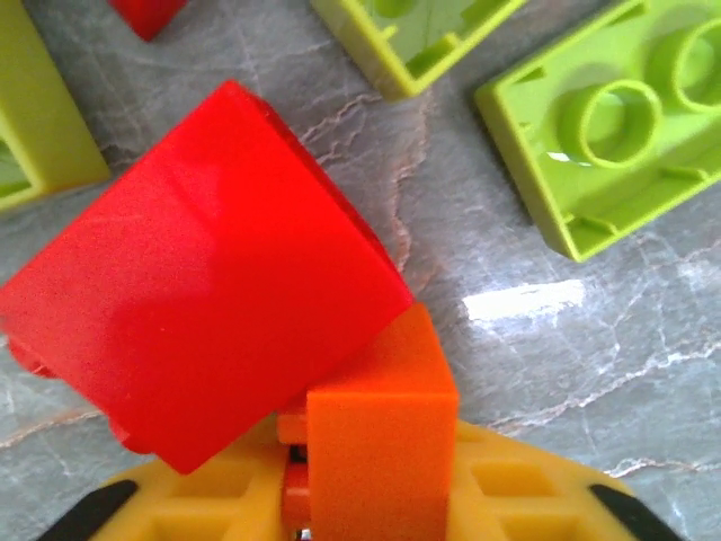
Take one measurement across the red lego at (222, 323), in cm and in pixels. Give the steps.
Physical span ≈ 3.1 cm
Edges: (107, 191), (289, 400)
Span in pixels = sqrt((289 - 107)^2 + (400 - 191)^2) = 277 px
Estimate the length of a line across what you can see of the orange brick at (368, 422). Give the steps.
Physical span ≈ 1.8 cm
Edges: (308, 422), (454, 422)
Span in pixels = 454 - 308 = 146 px
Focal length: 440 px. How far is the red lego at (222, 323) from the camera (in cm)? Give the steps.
Depth = focal length * physical span / span in pixels = 440 * 3.1 / 277 = 4.9 cm
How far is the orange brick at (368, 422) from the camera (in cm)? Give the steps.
Depth = focal length * physical span / span in pixels = 440 * 1.8 / 146 = 5.4 cm
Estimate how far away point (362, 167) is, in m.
0.08
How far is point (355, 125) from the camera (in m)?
0.08
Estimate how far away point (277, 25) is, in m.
0.07
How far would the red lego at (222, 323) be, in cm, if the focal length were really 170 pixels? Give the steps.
Depth = focal length * physical span / span in pixels = 170 * 3.1 / 277 = 1.9 cm
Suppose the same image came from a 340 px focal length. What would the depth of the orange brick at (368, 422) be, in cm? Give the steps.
Depth = focal length * physical span / span in pixels = 340 * 1.8 / 146 = 4.2 cm
